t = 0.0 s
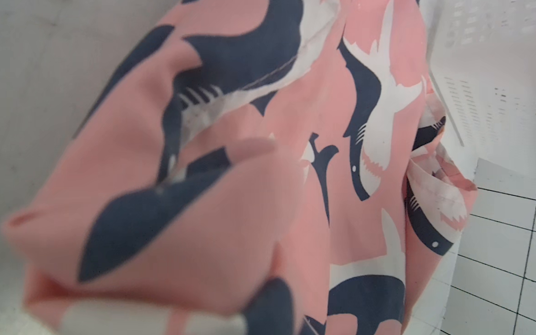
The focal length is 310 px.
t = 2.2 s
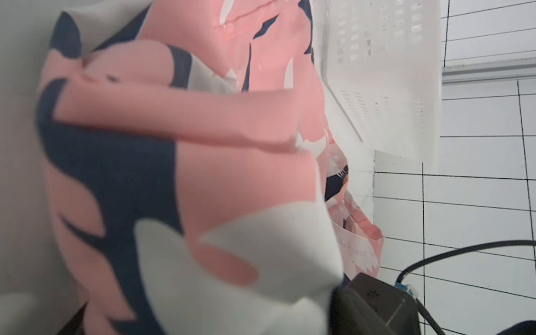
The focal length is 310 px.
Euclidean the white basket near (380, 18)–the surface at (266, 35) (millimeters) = 208
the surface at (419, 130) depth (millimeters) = 376
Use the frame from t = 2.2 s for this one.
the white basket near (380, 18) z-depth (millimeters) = 309
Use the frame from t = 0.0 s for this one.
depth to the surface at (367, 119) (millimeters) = 223
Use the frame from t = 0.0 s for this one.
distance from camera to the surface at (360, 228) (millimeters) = 236
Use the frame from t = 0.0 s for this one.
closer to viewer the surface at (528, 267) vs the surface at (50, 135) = surface at (50, 135)
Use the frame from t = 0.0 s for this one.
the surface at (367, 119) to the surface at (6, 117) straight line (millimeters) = 204
